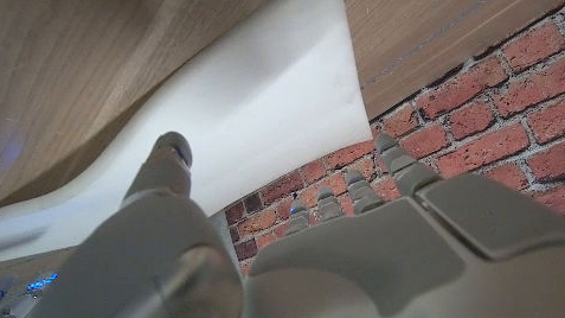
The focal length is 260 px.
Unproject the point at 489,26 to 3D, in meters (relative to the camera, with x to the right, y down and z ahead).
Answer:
(0.360, -0.211, 0.440)

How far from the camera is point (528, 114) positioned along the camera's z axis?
0.519 m

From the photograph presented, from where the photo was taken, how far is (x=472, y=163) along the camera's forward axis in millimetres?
585

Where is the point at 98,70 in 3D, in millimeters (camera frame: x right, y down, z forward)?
(-132, -59, 194)

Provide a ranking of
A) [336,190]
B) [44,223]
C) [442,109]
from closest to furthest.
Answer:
[44,223], [442,109], [336,190]

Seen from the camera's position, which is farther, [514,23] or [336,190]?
[336,190]

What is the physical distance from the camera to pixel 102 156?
0.249 meters

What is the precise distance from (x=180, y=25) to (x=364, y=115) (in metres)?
0.422

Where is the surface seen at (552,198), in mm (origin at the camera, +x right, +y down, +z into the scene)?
(541, 73, 508)

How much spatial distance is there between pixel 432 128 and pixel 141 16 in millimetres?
647

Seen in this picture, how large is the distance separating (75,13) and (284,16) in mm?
133

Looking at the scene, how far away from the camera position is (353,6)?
0.244m

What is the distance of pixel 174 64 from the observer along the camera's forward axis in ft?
0.715

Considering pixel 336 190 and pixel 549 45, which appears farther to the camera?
pixel 336 190

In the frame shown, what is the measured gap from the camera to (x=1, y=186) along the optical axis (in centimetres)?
27.6

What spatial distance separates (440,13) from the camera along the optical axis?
324mm

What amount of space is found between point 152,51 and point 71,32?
0.154 feet

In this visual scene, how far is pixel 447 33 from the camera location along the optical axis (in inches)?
15.49

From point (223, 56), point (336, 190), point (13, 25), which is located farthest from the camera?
point (336, 190)

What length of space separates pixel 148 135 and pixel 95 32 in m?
0.097

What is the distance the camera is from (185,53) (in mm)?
212

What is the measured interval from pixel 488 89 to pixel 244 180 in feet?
1.903

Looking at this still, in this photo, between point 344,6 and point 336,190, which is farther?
point 336,190
